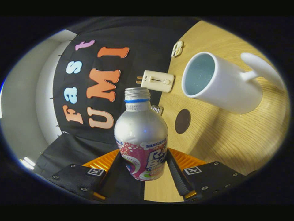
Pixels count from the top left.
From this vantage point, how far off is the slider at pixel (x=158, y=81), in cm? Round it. Approximately 52cm.
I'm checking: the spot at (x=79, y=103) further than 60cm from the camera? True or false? True.
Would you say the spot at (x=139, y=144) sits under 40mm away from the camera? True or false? False.
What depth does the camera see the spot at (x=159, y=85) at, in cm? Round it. It's about 53cm away.
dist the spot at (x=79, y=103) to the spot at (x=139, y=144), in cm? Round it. About 113cm, straight-line.
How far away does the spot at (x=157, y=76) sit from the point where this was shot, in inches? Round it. That's 20in.
